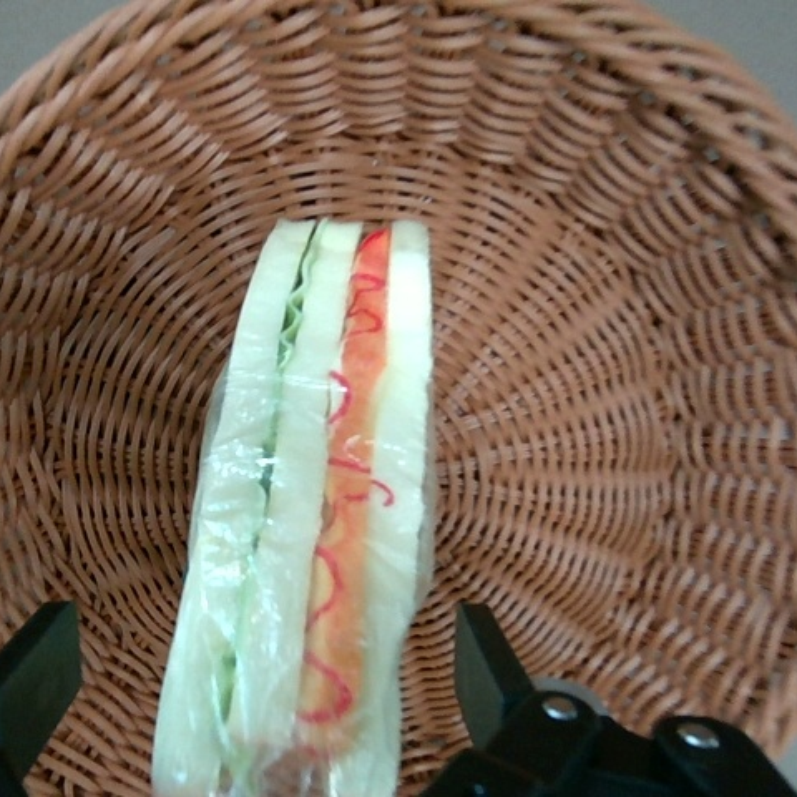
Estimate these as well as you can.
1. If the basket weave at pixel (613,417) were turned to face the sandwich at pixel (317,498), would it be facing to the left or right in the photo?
left
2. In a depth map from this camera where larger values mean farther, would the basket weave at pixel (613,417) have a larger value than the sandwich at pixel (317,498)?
yes
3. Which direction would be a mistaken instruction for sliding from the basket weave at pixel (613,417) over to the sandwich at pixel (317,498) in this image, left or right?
right
